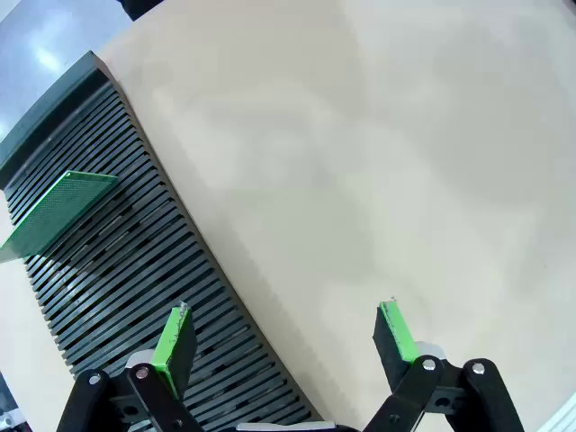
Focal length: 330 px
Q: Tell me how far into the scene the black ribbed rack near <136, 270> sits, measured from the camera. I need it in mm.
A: 236mm
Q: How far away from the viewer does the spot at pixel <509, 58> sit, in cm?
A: 25.1cm
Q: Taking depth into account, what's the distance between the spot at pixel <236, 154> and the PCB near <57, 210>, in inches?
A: 6.1in
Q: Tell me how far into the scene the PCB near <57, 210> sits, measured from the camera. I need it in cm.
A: 21.0cm
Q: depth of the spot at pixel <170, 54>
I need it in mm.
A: 284mm
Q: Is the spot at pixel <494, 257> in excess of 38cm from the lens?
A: no
